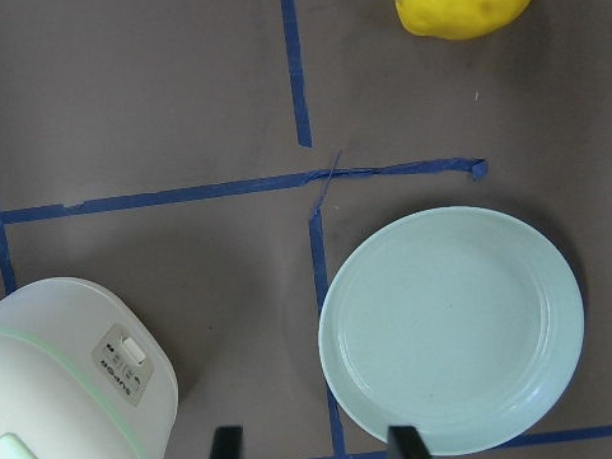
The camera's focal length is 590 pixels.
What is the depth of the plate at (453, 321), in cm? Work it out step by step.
Actual size ~ 19.4 cm
Opposite edges: (327, 295), (575, 363)
Size in the image = sqrt((575 - 327)**2 + (363 - 295)**2) = 257 px
Distance = focal length * actual size / size in the image = 590 * 19.4 / 257 = 44.5 cm
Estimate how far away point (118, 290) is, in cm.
46.0
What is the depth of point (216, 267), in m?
0.455
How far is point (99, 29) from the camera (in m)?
0.419
